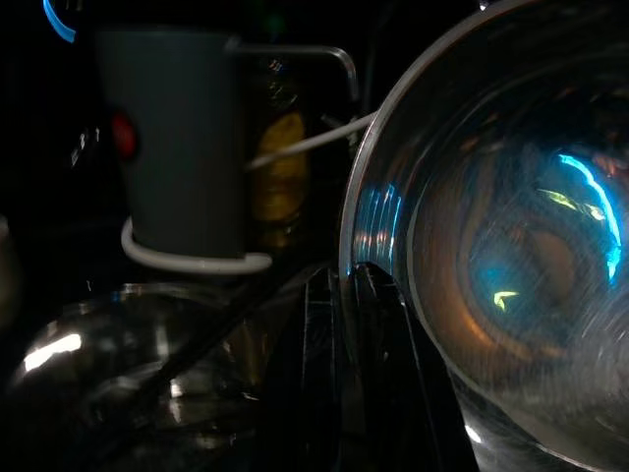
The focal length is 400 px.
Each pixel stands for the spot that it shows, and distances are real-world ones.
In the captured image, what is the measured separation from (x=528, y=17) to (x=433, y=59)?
3.2 centimetres

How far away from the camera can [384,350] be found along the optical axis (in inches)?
2.96

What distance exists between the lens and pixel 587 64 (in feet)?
0.431

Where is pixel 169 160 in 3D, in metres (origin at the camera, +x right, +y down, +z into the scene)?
(-0.136, -0.066, 0.363)

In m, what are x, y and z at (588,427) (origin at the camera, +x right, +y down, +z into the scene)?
(0.090, 0.065, 0.132)

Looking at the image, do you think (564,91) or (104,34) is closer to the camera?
(564,91)

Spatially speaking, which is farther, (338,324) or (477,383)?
(477,383)

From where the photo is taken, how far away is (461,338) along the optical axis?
133mm

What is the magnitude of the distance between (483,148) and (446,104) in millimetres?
23

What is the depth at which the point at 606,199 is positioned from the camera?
5.55 inches

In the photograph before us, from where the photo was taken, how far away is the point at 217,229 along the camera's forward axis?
407 millimetres

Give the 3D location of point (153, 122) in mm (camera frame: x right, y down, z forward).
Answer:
(-145, -97, 349)

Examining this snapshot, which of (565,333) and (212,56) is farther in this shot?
(212,56)

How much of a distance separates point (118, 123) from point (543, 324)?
364 millimetres

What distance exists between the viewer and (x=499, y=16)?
105mm

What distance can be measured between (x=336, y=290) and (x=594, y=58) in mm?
118

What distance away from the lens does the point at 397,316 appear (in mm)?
83

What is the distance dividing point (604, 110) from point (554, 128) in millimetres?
18

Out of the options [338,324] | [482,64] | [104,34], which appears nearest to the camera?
[338,324]

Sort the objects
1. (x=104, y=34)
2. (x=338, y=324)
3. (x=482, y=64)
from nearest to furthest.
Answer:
(x=338, y=324)
(x=482, y=64)
(x=104, y=34)

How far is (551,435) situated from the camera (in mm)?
131

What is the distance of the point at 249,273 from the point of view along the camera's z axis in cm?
43.4

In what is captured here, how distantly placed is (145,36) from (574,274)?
0.347 metres
